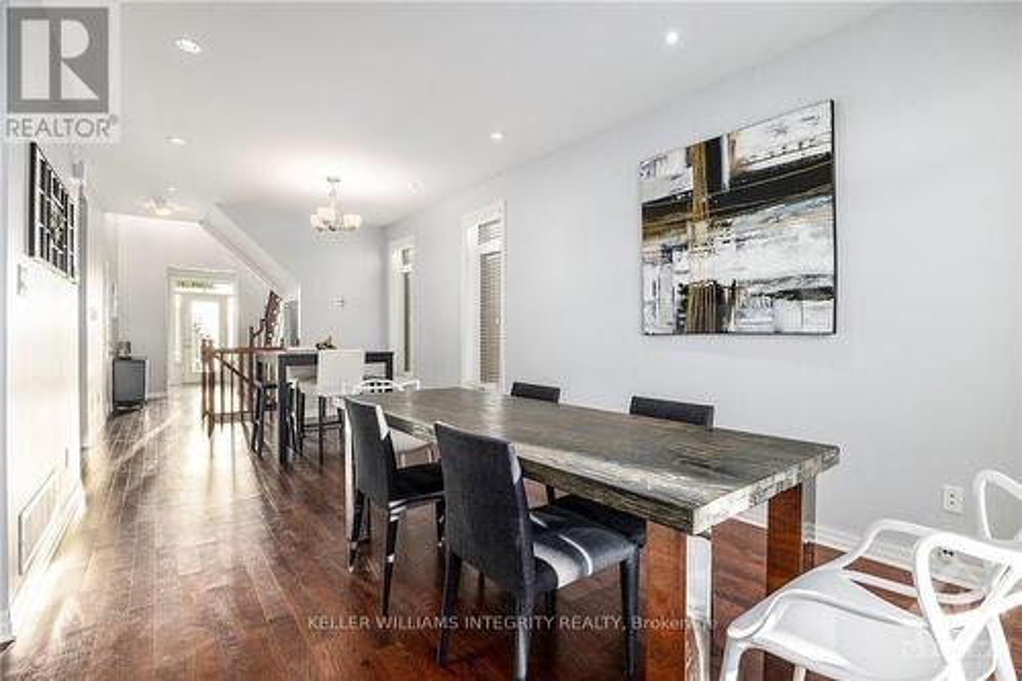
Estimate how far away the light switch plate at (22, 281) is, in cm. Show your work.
Edges: (22, 262), (22, 295)
Real size: about 13.8 cm
Apparent size = 295 - 262 = 33 px
Focal length: about 510 px
Distance from the camera = focal length * real size / apparent size = 510 * 13.8 / 33 = 213.3 cm
